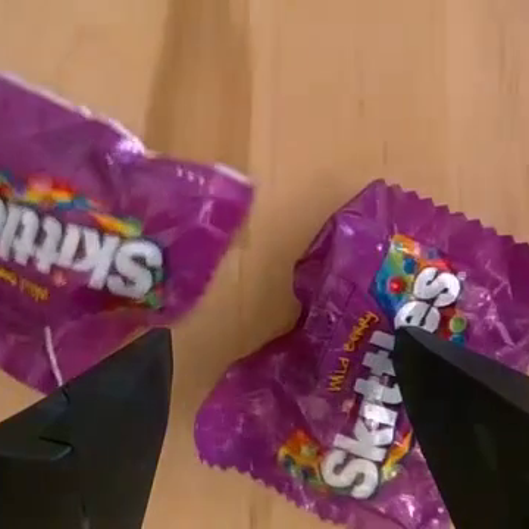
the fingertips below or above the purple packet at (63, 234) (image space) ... Below
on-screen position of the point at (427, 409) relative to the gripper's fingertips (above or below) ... Below
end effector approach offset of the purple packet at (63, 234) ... 0.016 metres
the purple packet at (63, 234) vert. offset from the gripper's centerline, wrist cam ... Up by 0.022 metres
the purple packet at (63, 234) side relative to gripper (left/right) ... Left
